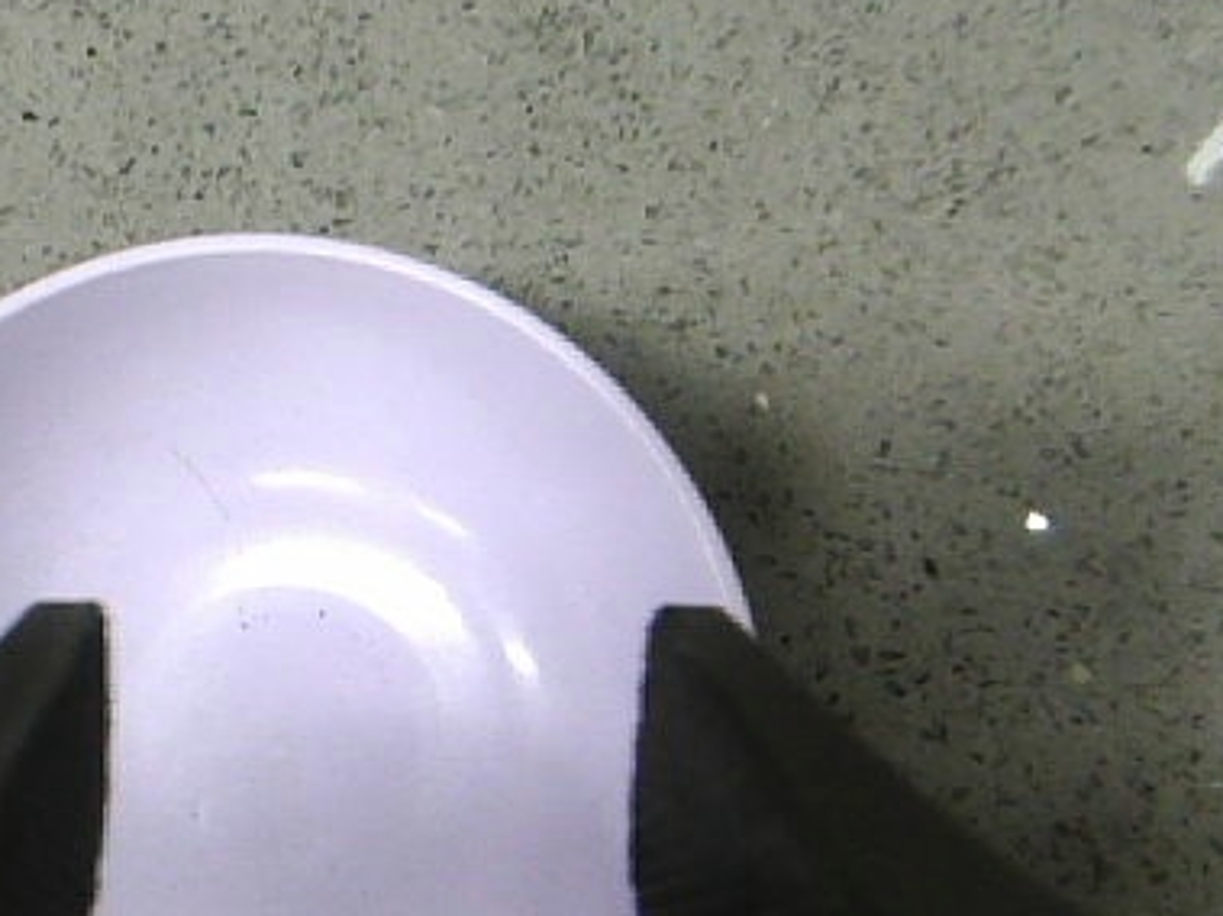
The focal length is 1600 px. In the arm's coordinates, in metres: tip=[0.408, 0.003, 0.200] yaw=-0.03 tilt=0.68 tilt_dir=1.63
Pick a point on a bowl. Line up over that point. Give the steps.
Bowl: pixel (379, 537)
Spot straight below the gripper: (419, 781)
Gap right in the image ≈ -0.007 m
Gap up in the image ≈ 0.037 m
Image right, in the arm's axes = (cos(yaw), sin(yaw)) = (cos(-0.03), sin(-0.03)) = (1.000, -0.030)
Image up, in the arm's axes = (-sin(yaw), cos(yaw)) = (0.030, 1.000)
Move = gap right · image right + gap up · image up = -0.007 · (1.000, -0.030) + 0.037 · (0.030, 1.000) = (-0.006, 0.037) m
Goal = tip + move = (0.408, 0.003) + (-0.006, 0.037) = (0.402, 0.040) m
Distance to move = √((-0.006)² + 0.037²) = 0.037 m
Lined up already (within 0.02 m)? 0.037 ≥ 0.02, so no
